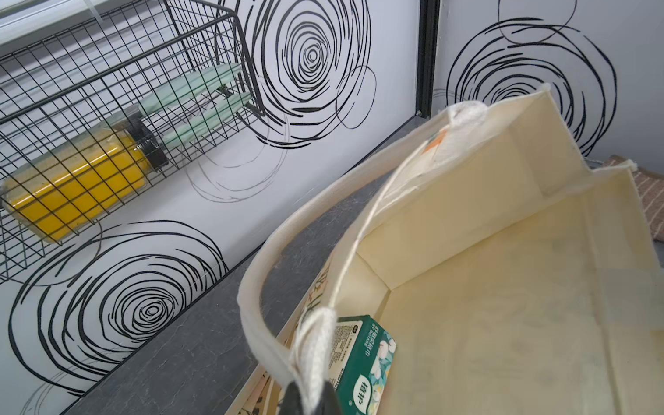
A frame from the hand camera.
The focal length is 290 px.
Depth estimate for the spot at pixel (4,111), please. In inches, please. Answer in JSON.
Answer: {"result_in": 11}
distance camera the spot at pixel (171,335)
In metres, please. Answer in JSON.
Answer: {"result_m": 0.47}
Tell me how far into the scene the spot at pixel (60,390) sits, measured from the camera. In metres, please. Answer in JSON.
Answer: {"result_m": 0.42}
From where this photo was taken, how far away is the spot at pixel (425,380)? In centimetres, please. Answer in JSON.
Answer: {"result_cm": 30}
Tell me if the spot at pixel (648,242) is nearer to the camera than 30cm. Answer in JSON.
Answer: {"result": true}
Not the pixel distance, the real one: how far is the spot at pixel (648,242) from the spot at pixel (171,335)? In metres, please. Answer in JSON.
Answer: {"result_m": 0.58}
